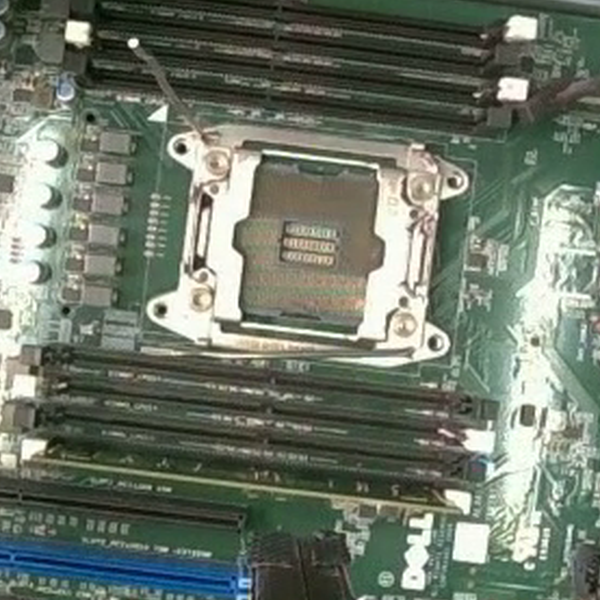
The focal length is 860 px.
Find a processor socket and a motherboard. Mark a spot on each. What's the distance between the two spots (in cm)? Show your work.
Processor socket: pixel (306, 258), depth: about 28.9 cm
Motherboard: pixel (239, 269), depth: about 28.7 cm
Difference across the image: about 2.3 cm
Depth difference = 28.9 - 28.7 = 0.2 cm
Straight-line distance = sqrt(difference across the image^2 + depth difference^2) = sqrt(2.3^2 + 0.2^2) = 2.3 cm
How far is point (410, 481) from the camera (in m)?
0.286
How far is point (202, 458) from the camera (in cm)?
29.0
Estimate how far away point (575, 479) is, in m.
0.292
